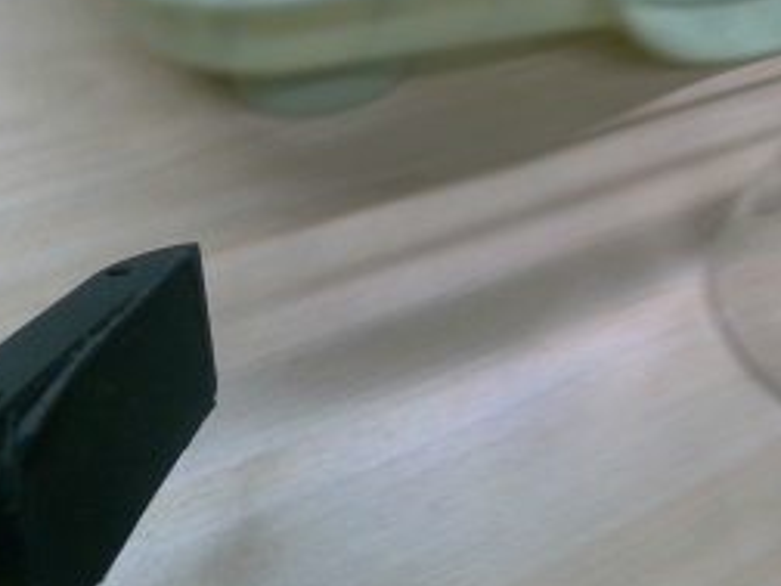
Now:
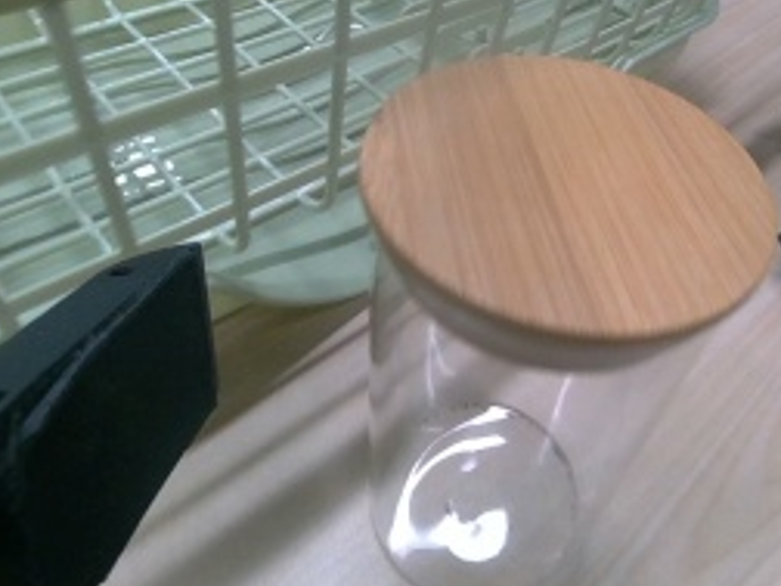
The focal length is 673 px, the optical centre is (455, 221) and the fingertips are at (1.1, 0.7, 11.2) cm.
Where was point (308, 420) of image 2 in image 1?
[632, 178]
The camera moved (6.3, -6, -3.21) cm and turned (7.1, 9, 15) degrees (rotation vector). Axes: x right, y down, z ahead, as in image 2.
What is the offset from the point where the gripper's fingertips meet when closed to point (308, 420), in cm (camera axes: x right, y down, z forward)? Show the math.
Same point in image 1: (632, 178)
Lens distortion: small
Corrected for the turn = (632, 178) rotated by (-7.1, -9, -15) degrees = (517, 231)
Disparity in x = 517 - 308 = 209 px
Pixels from centre = 517 - 455 = 62 px
Depth = (focal length * move right - pixels from centre * move ahead) / disparity = (673 * 6.3 - 62 * (-3.21)) / 209 = (4239.9 - (-199.02)) / 209 = 4438.92 / 209 = 21.2 cm
Right of the camera = (x - centre x) * depth / focal length = (308 - 455) * 21.2 / 673 = -4.6 cm
Down from the camera = (y - centre y) * depth / focal length = (420 - 221) * 21.2 / 673 = 6.3 cm
From the fingertips = (right, down, depth) - fingertips = (-4.6, 6.3, 21.2) - (1.1, 0.7, 11.2) = (-5.7, 5.6, 10.0) cm
Between the fingers? no
